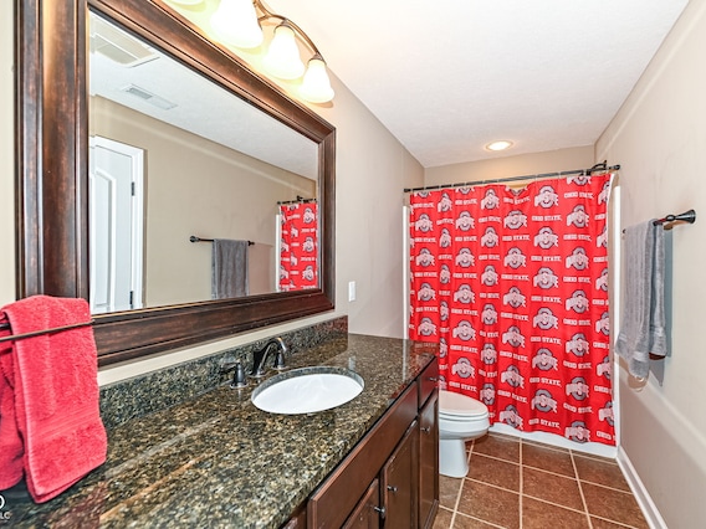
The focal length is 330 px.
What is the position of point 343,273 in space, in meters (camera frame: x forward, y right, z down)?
(1.82, -0.05, 0.05)

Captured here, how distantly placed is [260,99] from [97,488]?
1250 millimetres

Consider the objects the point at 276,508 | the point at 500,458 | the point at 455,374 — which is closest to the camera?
the point at 276,508

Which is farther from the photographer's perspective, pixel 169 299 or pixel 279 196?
pixel 279 196

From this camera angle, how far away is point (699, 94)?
4.03 ft

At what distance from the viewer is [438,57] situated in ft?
5.21

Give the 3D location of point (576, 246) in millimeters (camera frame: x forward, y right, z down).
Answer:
(2222, 1492, -122)

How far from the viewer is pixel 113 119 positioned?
0.84m

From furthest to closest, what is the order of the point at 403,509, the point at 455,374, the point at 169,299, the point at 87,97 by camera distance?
the point at 455,374
the point at 403,509
the point at 169,299
the point at 87,97

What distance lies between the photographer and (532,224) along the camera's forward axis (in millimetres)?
2331

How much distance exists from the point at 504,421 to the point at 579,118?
2182 mm

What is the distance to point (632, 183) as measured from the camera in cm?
191

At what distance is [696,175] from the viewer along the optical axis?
48.8 inches

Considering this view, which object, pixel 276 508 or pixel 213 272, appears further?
pixel 213 272

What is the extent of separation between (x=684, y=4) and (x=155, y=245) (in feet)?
6.80

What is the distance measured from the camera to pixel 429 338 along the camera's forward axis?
2.65 m

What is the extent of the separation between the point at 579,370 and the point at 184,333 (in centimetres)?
244

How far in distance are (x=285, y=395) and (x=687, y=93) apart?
1.92m

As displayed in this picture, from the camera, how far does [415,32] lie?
1.43m

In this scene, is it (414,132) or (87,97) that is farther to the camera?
(414,132)

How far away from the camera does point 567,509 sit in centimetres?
173

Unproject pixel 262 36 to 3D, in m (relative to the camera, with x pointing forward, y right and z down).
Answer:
(1.17, -0.32, -0.81)

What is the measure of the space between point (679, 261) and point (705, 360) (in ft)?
1.40
